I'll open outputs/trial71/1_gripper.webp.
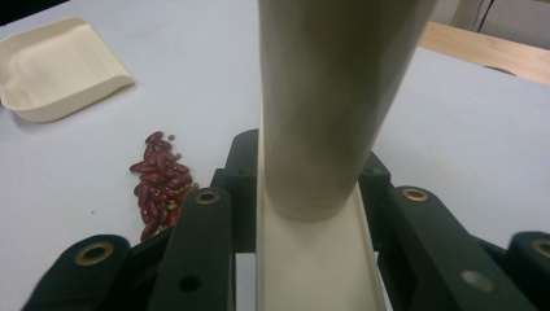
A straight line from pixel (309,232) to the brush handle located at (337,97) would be 39 mm long.
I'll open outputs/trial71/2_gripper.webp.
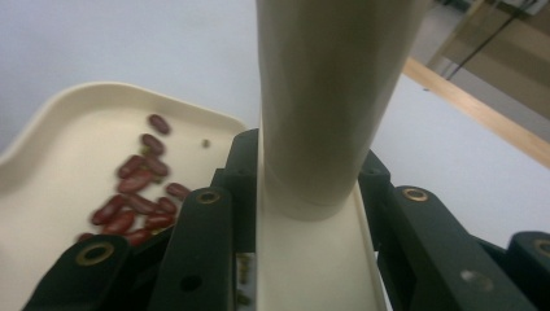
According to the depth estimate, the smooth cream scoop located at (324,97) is 52 mm from the camera.
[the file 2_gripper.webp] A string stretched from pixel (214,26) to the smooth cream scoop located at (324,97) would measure 261 mm.
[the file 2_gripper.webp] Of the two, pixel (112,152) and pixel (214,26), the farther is pixel (214,26).
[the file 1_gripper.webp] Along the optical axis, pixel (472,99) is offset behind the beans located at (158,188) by 40 mm.
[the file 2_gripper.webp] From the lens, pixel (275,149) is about 68 mm away.
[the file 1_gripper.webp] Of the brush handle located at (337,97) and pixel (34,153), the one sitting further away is pixel (34,153).
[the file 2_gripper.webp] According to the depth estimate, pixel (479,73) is 1188 mm from the camera.
